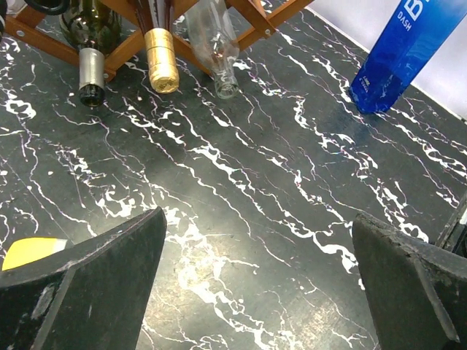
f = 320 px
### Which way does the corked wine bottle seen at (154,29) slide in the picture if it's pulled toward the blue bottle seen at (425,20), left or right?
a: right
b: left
a

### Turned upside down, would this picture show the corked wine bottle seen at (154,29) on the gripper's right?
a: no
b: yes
b

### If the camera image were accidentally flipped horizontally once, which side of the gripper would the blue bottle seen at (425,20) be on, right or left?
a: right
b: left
b

